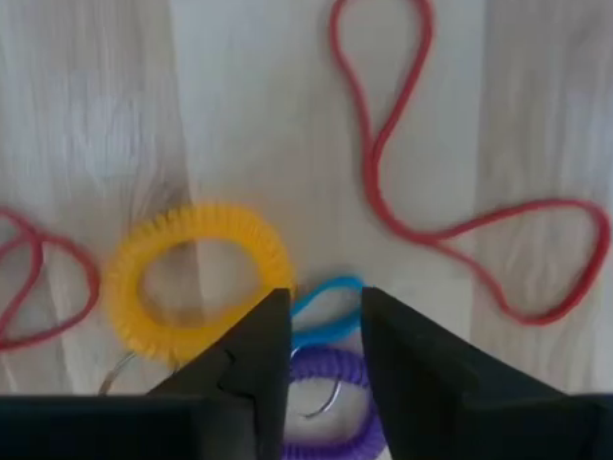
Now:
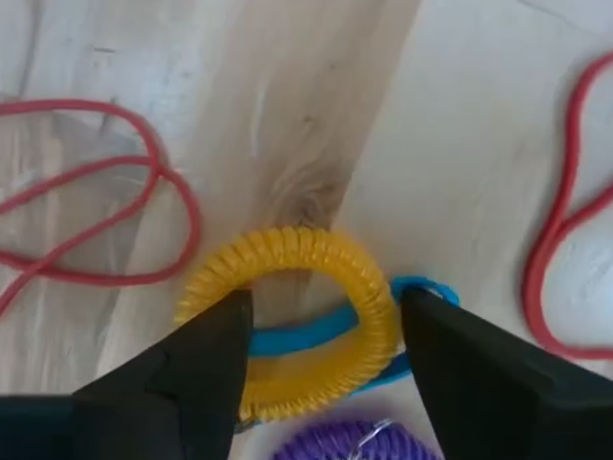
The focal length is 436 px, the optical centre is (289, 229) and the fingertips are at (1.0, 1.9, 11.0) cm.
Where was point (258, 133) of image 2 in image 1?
[100, 181]
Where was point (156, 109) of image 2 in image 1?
[13, 195]
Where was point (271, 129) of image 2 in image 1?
[107, 171]
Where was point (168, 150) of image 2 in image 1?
[41, 220]
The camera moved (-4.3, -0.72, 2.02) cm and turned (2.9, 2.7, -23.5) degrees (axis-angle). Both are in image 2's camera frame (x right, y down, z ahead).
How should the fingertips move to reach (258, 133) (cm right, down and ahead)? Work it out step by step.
Same point in image 1: (100, 181)
Lens distortion: small
Corrected for the turn = (100, 181) rotated by (-2.9, -2.7, 23.5) degrees = (108, 126)
Disparity in x = 108 - 258 = -150 px
Pixels from centre = 108 - 289 = -181 px
Depth = (focal length * move right - pixels from centre * move ahead) / disparity = (436 * (-4.3) - (-181) * 2.02) / (-150) = (-1874.8 - (-365.62)) / (-150) = -1509.18 / (-150) = 10.1 cm
Right of the camera = (x - centre x) * depth / focal length = (258 - 289) * 10.1 / 436 = -0.7 cm
Down from the camera = (y - centre y) * depth / focal length = (133 - 229) * 10.1 / 436 = -2.2 cm
Offset = (right, down, depth) - fingertips = (-0.7, -2.2, 10.1) - (1.0, 1.9, 11.0) = (-1.7, -4.1, -0.9) cm
Is that point where the fingertips would close? no
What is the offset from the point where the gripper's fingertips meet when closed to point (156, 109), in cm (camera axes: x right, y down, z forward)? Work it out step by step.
Same point in image 1: (13, 195)
Lens distortion: small
Corrected for the turn = (13, 195) rotated by (-2.9, -2.7, 23.5) degrees = (20, 102)
Disparity in x = 20 - 156 = -136 px
Pixels from centre = 20 - 289 = -269 px
Depth = (focal length * move right - pixels from centre * move ahead) / disparity = (436 * (-4.3) - (-269) * 2.02) / (-136) = (-1874.8 - (-543.38)) / (-136) = -1331.42 / (-136) = 9.8 cm
Right of the camera = (x - centre x) * depth / focal length = (156 - 289) * 9.8 / 436 = -3.0 cm
Down from the camera = (y - centre y) * depth / focal length = (109 - 229) * 9.8 / 436 = -2.7 cm
Offset = (right, down, depth) - fingertips = (-3.0, -2.7, 9.8) - (1.0, 1.9, 11.0) = (-4.0, -4.6, -1.2) cm
Is that point where the fingertips would close? no
